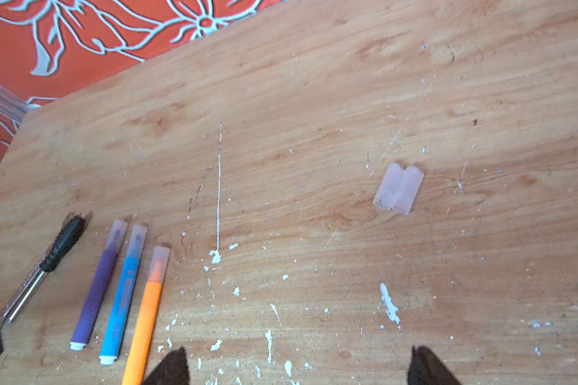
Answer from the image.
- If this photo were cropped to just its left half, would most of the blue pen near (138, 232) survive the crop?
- yes
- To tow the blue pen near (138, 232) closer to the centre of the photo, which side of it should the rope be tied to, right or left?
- right
